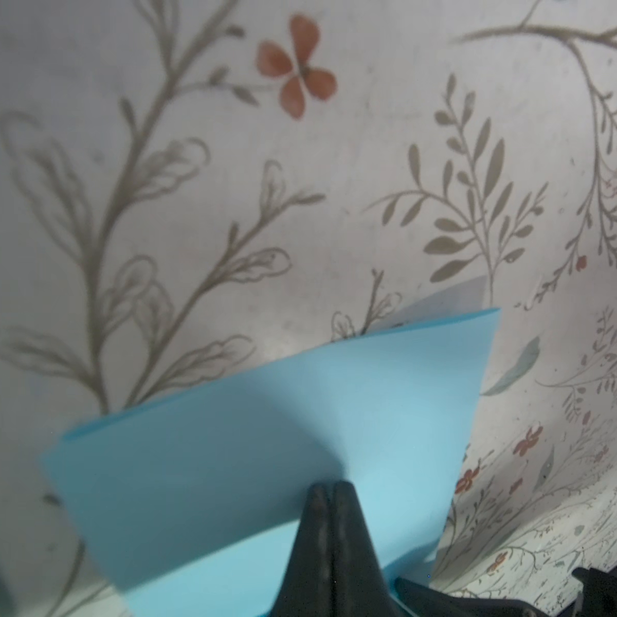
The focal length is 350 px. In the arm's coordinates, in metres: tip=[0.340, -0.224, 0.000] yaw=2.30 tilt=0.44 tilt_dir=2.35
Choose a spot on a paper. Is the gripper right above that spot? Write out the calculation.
Paper: pixel (244, 454)
Spot straight below the gripper: (325, 493)
Gap right in the image ≈ -0.020 m
Gap up in the image ≈ 0.026 m
Image right, in the arm's axes = (cos(yaw), sin(yaw)) = (cos(2.30), sin(2.30)) = (-0.666, 0.746)
Image up, in the arm's axes = (-sin(yaw), cos(yaw)) = (-0.746, -0.666)
Move = gap right * image right + gap up * image up = -0.020 * (-0.666, 0.746) + 0.026 * (-0.746, -0.666) = (-0.006, -0.032) m
Target = tip + move = (0.340, -0.224) + (-0.006, -0.032) = (0.334, -0.256) m
Length of the move = sqrt((-0.006)^2 + (-0.032)^2) = 0.033 m
Lined up (within 0.02 m)? 0.033 >= 0.02, so no
